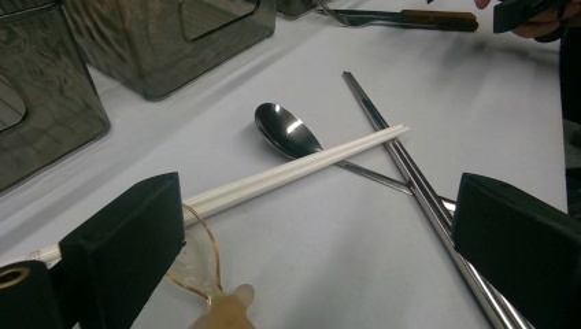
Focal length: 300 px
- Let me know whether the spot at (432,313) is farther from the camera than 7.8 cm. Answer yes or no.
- yes
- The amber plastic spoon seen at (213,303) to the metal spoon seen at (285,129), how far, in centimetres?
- Looks like 10.4 cm.
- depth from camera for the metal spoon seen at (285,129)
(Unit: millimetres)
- Around 183 mm.
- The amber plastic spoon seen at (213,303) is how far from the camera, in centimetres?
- It's roughly 12.1 cm from the lens.
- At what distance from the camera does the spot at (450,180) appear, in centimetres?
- It's about 19.6 cm away.
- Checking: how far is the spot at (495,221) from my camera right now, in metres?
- The camera is 0.073 m from the spot at (495,221).
